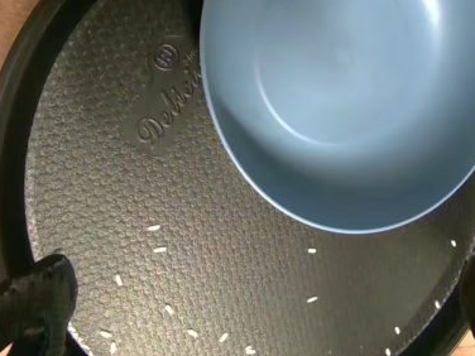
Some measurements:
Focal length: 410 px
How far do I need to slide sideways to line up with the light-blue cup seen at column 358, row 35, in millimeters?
right: 58
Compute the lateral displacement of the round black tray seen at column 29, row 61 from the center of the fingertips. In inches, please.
left: 4.3
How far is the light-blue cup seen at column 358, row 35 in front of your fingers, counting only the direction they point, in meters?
0.196
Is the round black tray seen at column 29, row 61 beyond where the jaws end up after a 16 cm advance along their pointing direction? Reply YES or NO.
NO.
